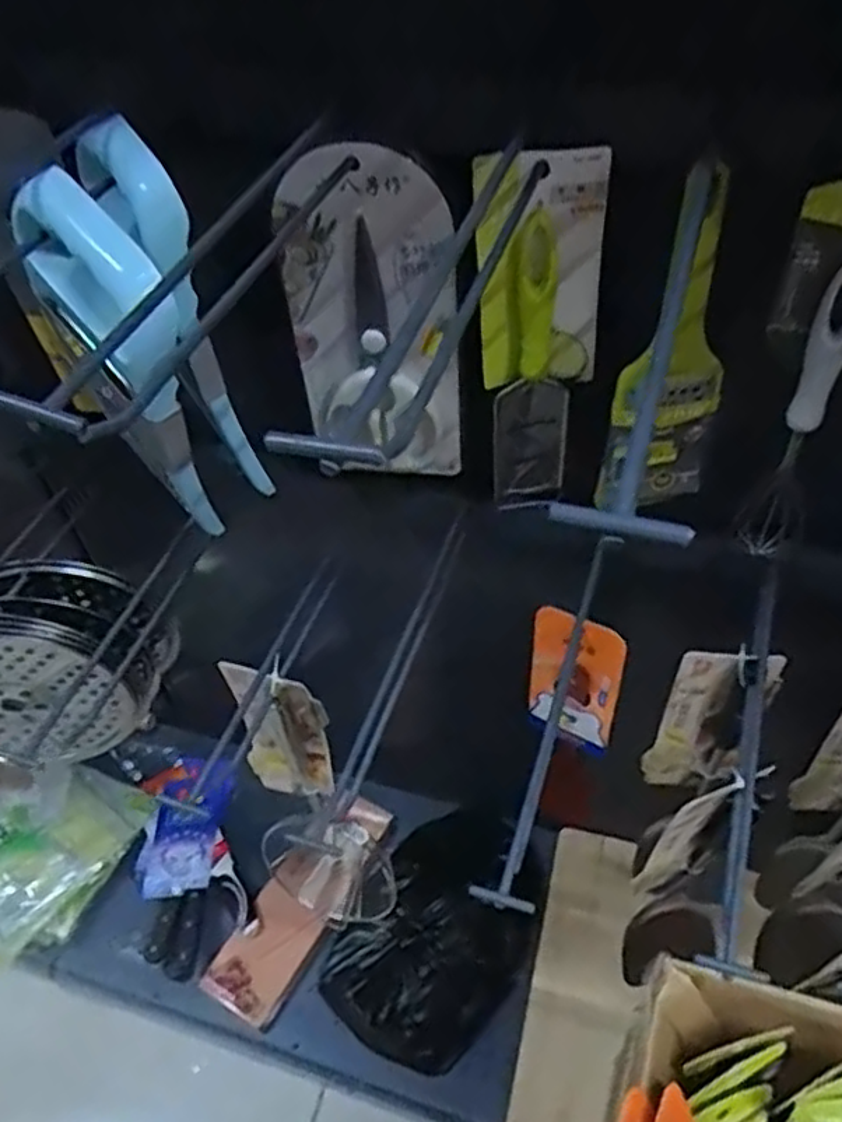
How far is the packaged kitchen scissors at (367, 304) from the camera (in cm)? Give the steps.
Edge pixels: (369, 143), (387, 470)
Actual span across the line of sight ~ 23.0 cm
Span in pixels = sqrt((387 - 369)**2 + (470 - 143)**2) = 327 px
Focal length ~ 840 px
Depth = focal length * actual span / span in pixels = 840 * 23.0 / 327 = 59.1 cm
